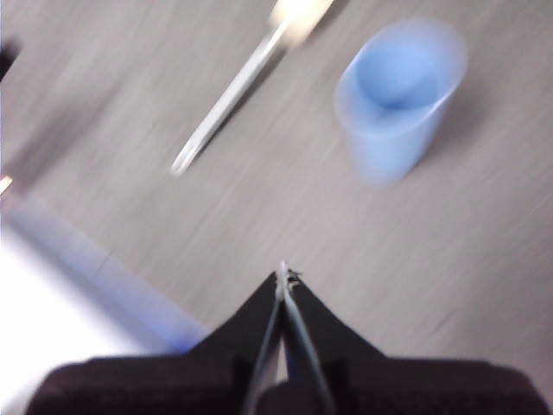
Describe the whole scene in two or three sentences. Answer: A light blue cup stands on a grey surface, with a thin silver-handled utensil that has a pale head lying to its left. A bright white object with a blue edge fills the lower left corner, and a dark object is partly visible at the left edge. The dark gripper is at the bottom of the view.
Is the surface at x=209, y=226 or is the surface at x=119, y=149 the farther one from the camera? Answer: the surface at x=119, y=149
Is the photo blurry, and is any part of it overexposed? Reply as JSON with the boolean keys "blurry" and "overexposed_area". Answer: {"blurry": true, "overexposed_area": true}
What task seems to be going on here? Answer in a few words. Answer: Probably picking up or moving tabletop items
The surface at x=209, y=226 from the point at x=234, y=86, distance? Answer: around 17.1 cm
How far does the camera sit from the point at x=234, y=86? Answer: around 46.2 cm
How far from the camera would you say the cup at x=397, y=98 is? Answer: around 35.0 cm
